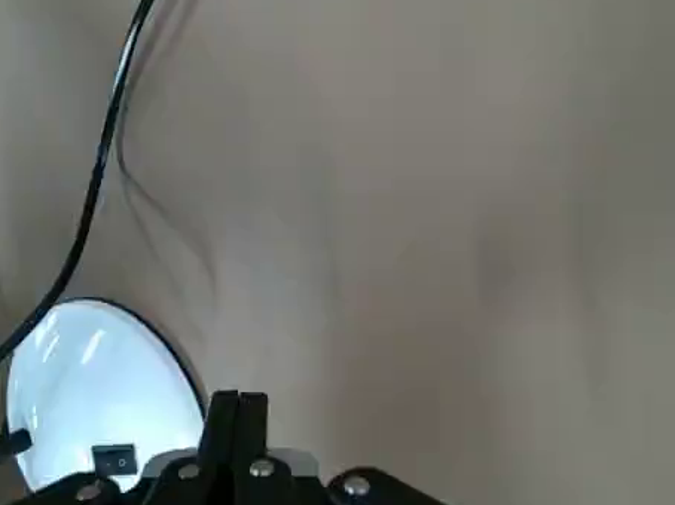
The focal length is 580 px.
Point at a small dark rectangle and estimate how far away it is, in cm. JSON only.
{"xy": [116, 459], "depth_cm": 27.8}
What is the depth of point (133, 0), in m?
0.27
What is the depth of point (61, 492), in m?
0.10
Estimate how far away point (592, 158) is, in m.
0.19
